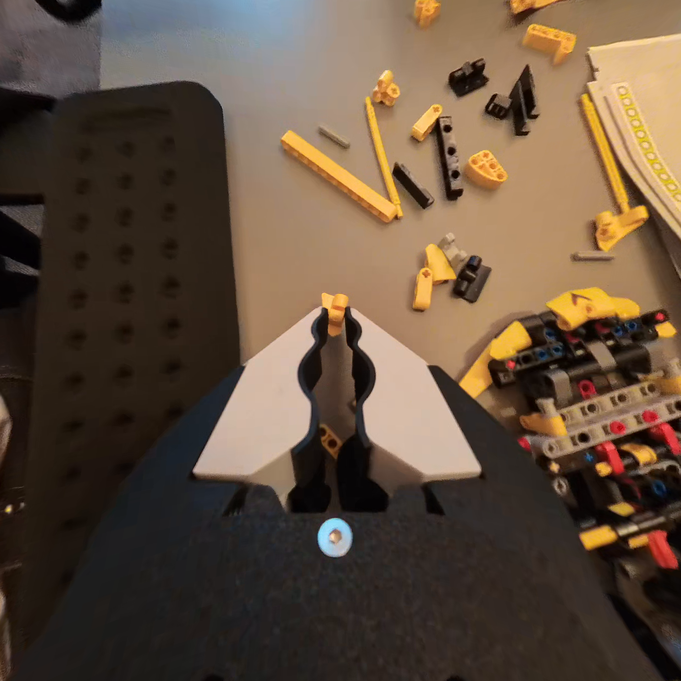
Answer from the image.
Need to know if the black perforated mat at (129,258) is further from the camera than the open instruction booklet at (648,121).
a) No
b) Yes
a
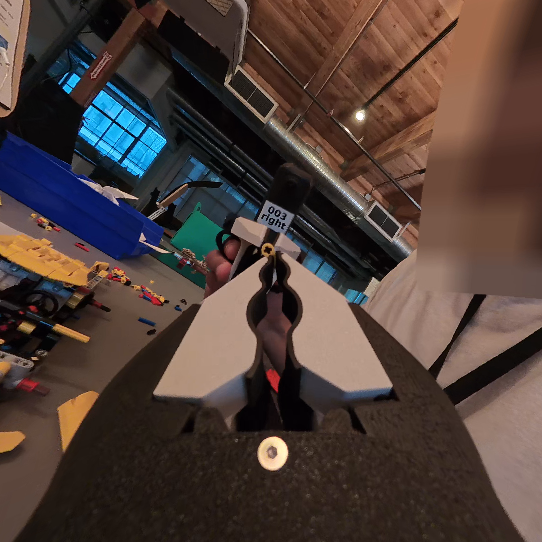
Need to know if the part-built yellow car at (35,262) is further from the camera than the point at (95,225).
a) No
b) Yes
a
